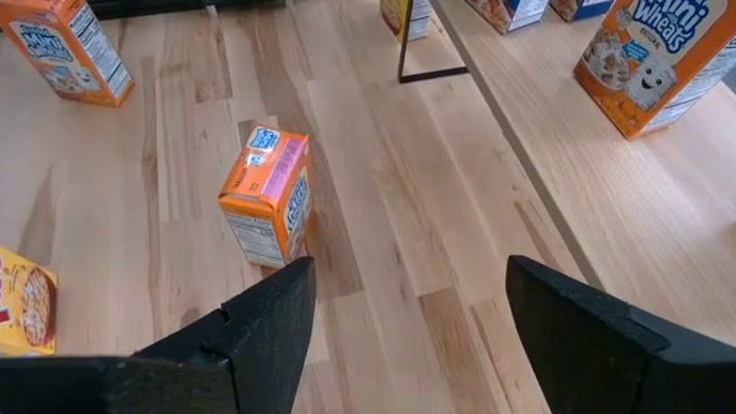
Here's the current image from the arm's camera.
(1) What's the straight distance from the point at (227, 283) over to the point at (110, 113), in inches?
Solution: 10.3in.
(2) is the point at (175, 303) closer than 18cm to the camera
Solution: No.
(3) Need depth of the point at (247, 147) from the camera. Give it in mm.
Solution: 292mm.
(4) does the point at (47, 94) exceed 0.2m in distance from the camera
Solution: Yes.
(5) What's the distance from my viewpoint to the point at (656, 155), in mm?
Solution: 274mm.
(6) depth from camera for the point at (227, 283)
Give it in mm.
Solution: 368mm.
